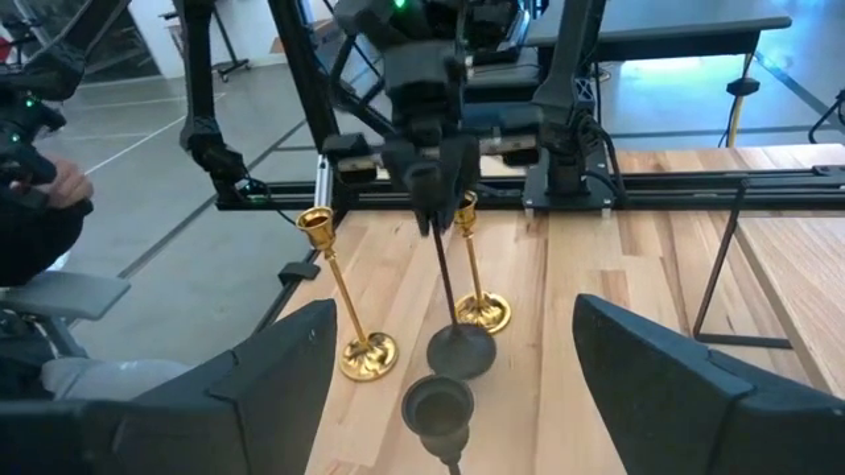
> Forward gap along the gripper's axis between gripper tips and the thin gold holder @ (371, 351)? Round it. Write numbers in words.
thirty centimetres
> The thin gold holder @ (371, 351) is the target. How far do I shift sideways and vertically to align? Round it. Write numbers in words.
six centimetres to the left; twenty-three centimetres down
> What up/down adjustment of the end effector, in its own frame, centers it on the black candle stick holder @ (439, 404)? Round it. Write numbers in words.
nine centimetres down
